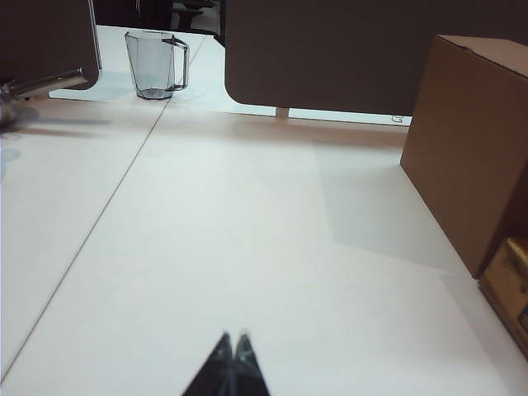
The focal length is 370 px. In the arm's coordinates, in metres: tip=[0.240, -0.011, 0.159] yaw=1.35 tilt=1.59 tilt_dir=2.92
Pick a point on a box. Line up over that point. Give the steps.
Box: pixel (470, 148)
Spot straight below the gripper: below the picture
Offset right in the picture ≈ 0.201 m
Offset up in the picture ≈ 0.277 m
Picture right, in the arm's axes = (cos(yaw), sin(yaw)) = (cos(1.35), sin(1.35)) = (0.219, 0.976)
Picture up, in the arm's axes = (-sin(yaw), cos(yaw)) = (-0.976, 0.219)
Move = offset right · picture right + offset up · picture up = 0.201 · (0.219, 0.976) + 0.277 · (-0.976, 0.219) = (-0.226, 0.257) m
New position = tip + move = (0.240, -0.011) + (-0.226, 0.257) = (0.014, 0.246) m
Length of the move = √((-0.226)² + 0.257²) = 0.342 m
Lined up to begin with (within 0.02 m)? 0.342 ≥ 0.02, so no
